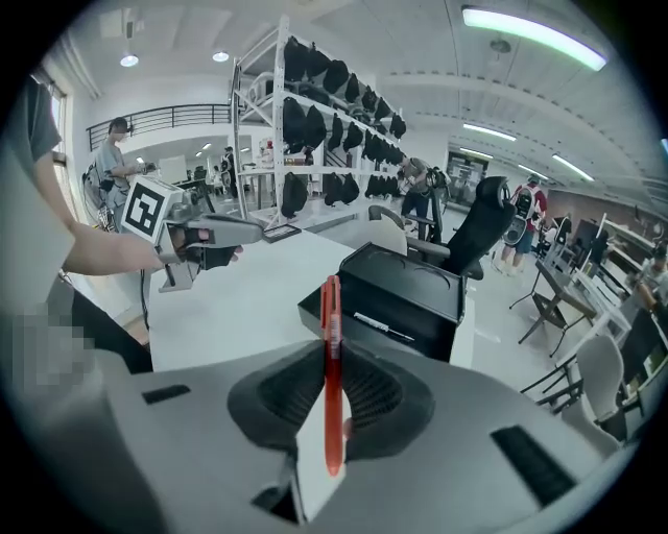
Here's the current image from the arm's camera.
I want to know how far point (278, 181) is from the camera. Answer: About 77.9 centimetres.
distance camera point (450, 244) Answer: About 95.1 centimetres.
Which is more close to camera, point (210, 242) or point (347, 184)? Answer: Point (210, 242).
